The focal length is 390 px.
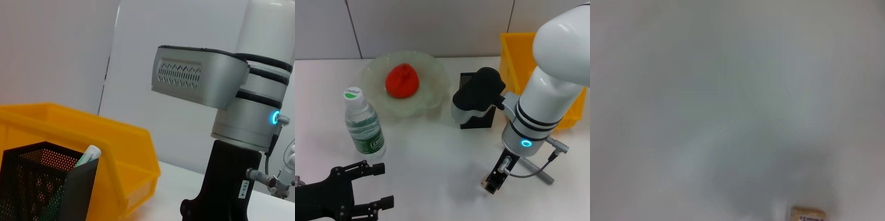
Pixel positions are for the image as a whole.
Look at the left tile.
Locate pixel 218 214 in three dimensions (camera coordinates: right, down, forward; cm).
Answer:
(6.3, 9.3, 33.9)

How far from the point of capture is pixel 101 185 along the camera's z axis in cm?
48.1

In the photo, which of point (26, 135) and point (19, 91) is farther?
point (19, 91)

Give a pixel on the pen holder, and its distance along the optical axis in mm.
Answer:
(39,214), 379 mm

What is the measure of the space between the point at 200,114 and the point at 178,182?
7.21 inches

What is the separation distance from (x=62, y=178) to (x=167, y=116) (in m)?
0.554

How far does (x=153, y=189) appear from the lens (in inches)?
22.81

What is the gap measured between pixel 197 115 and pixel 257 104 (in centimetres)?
55.4

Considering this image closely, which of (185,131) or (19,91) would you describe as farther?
(185,131)

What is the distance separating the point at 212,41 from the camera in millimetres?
860

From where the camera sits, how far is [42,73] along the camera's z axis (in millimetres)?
726

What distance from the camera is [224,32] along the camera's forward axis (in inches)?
33.52

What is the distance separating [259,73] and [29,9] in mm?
453

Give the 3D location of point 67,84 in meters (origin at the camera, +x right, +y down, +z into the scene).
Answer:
(-0.164, -0.054, 0.809)

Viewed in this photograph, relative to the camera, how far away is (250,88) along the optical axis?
13.00 inches

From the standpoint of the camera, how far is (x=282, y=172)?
196.5 cm

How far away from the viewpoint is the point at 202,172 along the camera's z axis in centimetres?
88.9

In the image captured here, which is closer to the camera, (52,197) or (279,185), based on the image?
(52,197)
